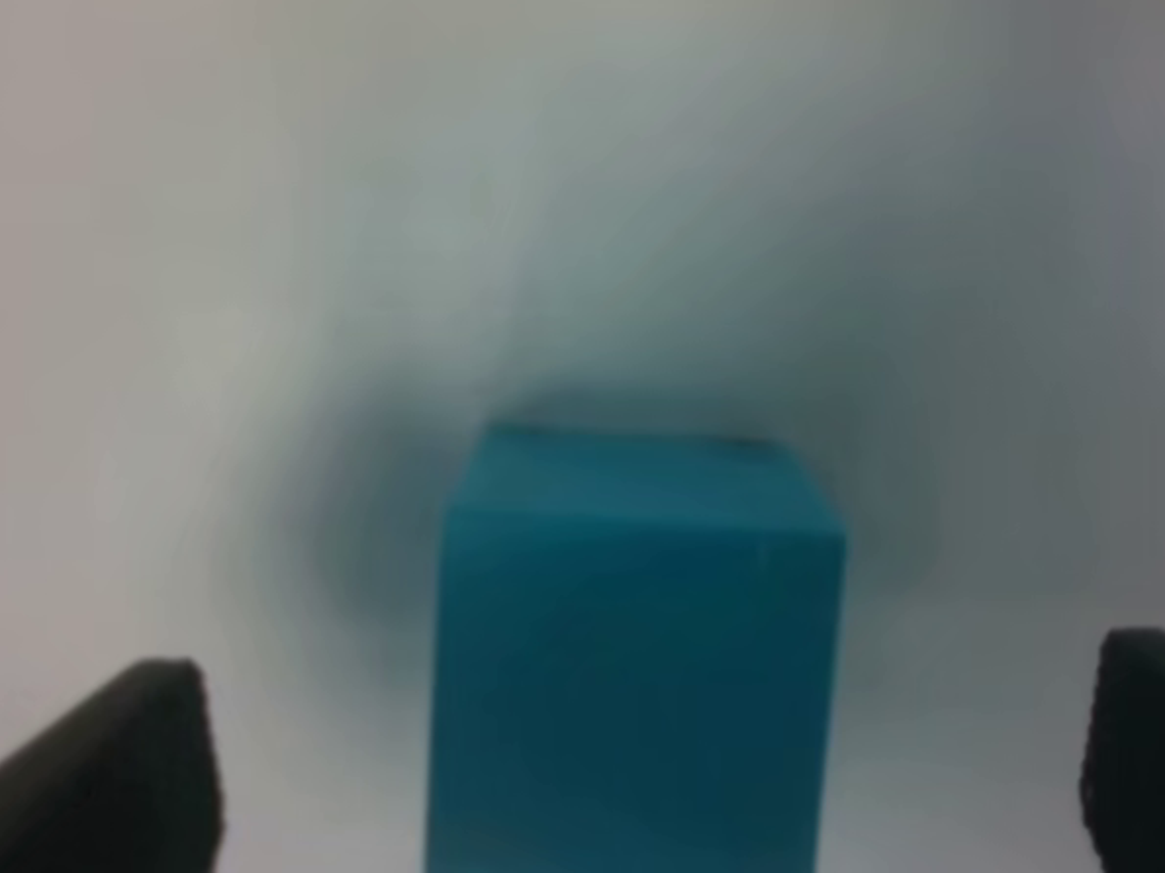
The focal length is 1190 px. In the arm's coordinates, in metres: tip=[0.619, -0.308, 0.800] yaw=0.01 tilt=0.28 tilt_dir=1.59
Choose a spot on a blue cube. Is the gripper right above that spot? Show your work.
Blue cube: pixel (633, 660)
Going straight down, the gripper lands at: (624, 701)
Gap right in the image ≈ 0.001 m
Gap up in the image ≈ 0.006 m
Image right, in the arm's axes = (cos(yaw), sin(yaw)) = (cos(0.01), sin(0.01)) = (1.000, 0.010)
Image up, in the arm's axes = (-sin(yaw), cos(yaw)) = (-0.010, 1.000)
Move = gap right × image right + gap up × image up = 0.001 × (1.000, 0.010) + 0.006 × (-0.010, 1.000) = (0.001, 0.006) m
New position = tip + move = (0.619, -0.308) + (0.001, 0.006) = (0.620, -0.302) m
Length of the move = √(0.001² + 0.006²) = 0.006 m
Lined up (within 0.02 m)? 0.006 < 0.02, so yes
